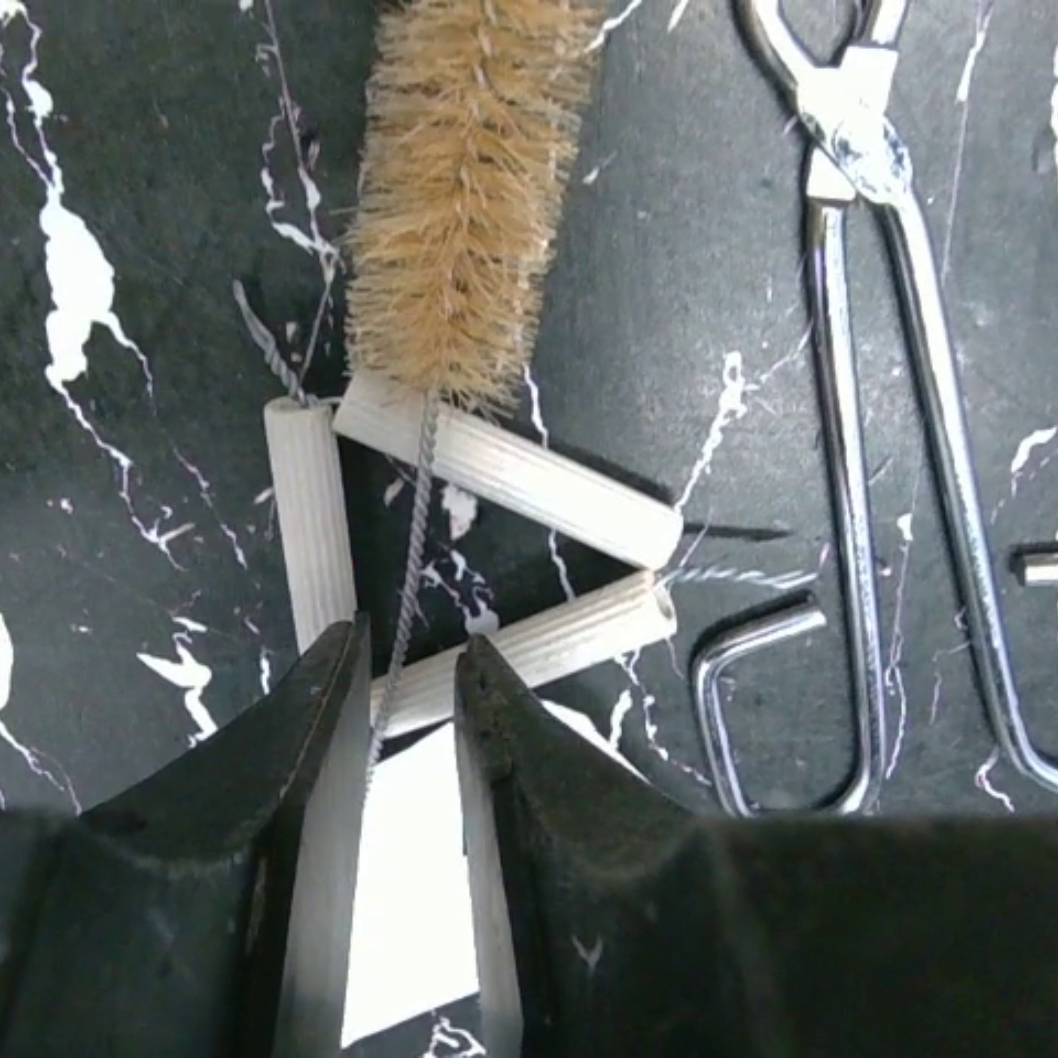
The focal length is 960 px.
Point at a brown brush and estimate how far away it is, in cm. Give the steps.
Position in the image: (488, 60)
Opposite edges: (362, 174), (559, 209)
Size in pixels = sqrt((559 - 362)**2 + (209 - 174)**2) = 200 px
Actual size ~ 2.5 cm
Depth = focal length * actual size / size in pixels = 960 * 2.5 / 200 = 12.0 cm
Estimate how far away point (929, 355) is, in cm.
13.4
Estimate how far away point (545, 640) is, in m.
0.152
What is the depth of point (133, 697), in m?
0.181
